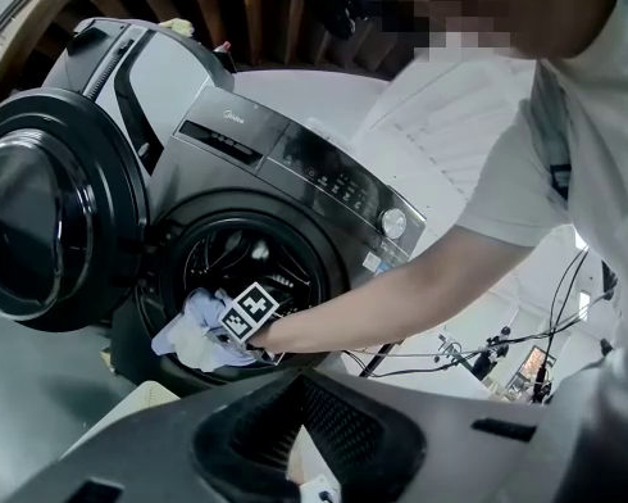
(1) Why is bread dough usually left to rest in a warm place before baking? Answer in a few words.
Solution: So the yeast makes it rise
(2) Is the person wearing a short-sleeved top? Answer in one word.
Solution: Yes
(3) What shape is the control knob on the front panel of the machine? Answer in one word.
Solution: Round
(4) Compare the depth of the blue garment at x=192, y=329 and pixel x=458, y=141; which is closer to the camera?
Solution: the blue garment at x=192, y=329
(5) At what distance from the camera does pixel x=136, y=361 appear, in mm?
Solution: around 366 mm
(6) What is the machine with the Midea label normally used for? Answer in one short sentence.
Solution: It is used for washing clothes.
